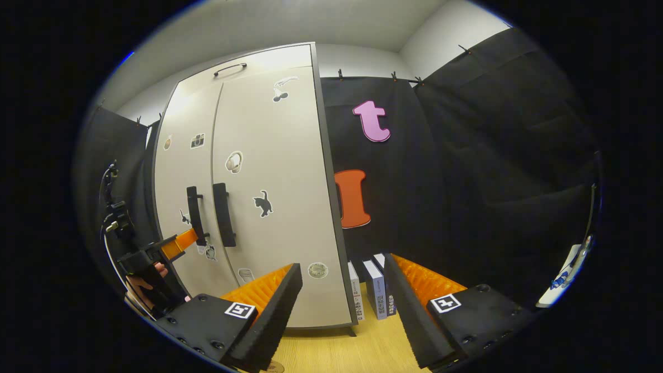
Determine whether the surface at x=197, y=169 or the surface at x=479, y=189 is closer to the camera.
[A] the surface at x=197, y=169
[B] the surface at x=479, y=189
A
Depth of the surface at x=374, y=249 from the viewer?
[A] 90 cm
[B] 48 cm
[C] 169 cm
A
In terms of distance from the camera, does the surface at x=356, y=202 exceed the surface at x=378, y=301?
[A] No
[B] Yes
B
